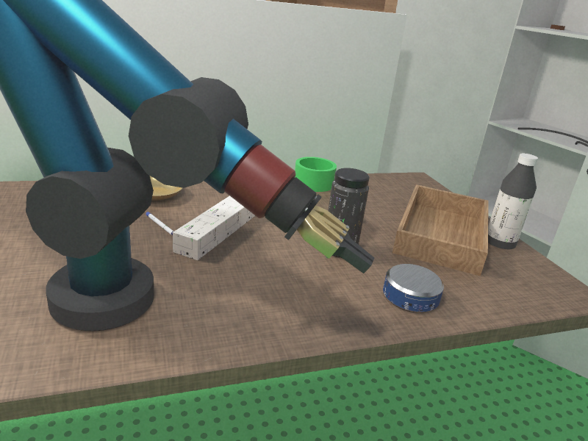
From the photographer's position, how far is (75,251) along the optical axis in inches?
21.70

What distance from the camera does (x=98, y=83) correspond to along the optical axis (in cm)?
50.0

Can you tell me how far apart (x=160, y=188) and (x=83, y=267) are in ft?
1.38

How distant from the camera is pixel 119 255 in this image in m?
0.59

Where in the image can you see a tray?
[445,225]

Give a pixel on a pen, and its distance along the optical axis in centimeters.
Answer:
(159, 223), 84.5 centimeters

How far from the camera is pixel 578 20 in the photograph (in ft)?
5.31

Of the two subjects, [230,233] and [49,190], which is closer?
[49,190]

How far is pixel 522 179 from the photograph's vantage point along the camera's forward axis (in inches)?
33.51

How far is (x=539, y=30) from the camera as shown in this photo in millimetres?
1522

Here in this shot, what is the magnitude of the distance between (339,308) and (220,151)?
303 millimetres

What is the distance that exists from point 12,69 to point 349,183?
465 millimetres

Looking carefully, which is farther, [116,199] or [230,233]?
[230,233]

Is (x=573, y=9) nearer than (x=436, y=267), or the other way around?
(x=436, y=267)

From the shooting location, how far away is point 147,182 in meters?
0.61

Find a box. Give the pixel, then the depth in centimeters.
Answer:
(209, 228), 78.0 centimeters

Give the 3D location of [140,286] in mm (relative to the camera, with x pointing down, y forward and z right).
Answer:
(86, 627, -200)

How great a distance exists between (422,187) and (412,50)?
2.646 feet

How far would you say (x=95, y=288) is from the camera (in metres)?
0.59

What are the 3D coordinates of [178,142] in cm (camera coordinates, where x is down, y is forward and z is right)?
(-8.1, 50.1, -12.0)
